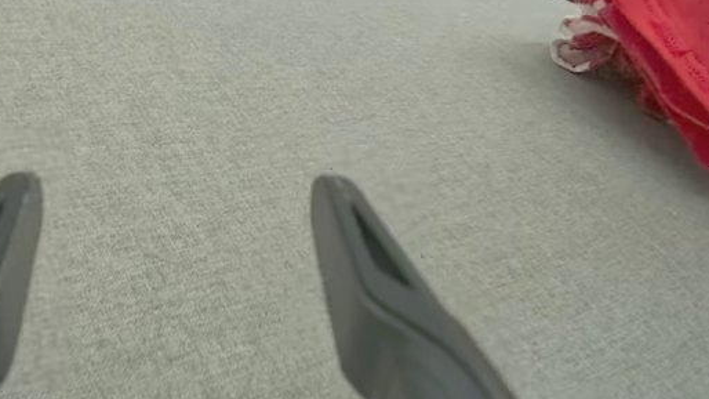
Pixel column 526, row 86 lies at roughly 39.3 cm from the camera.
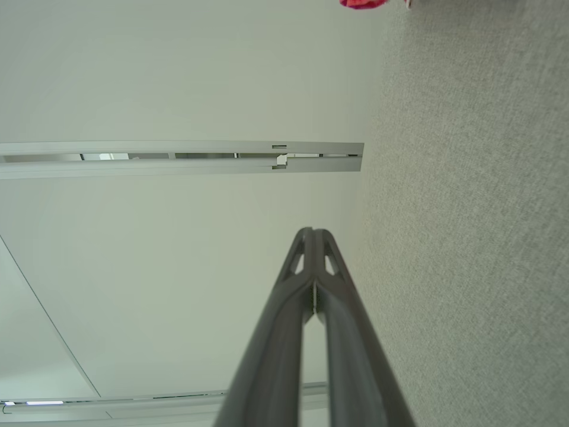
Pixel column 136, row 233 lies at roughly 78.9 cm from the camera.
